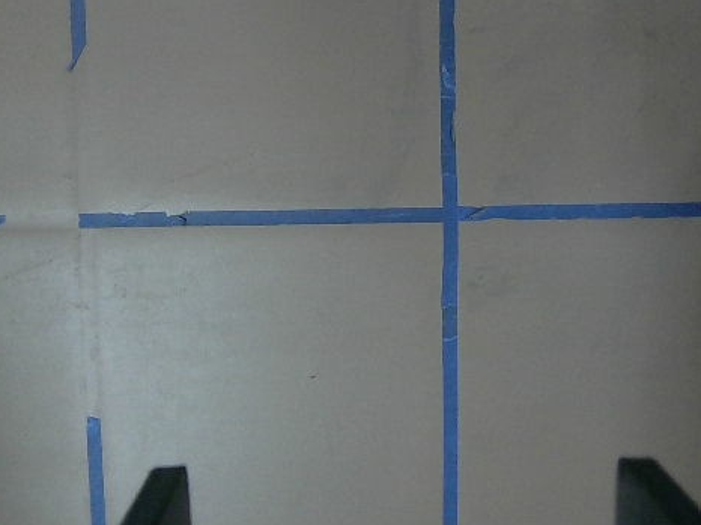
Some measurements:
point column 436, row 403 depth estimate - 48.3 centimetres
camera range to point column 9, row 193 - 47.0 centimetres
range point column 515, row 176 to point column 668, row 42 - 13.1 centimetres
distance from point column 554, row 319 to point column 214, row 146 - 25.7 centimetres
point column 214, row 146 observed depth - 46.2 centimetres
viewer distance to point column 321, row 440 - 48.9 centimetres
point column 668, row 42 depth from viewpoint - 44.5 centimetres
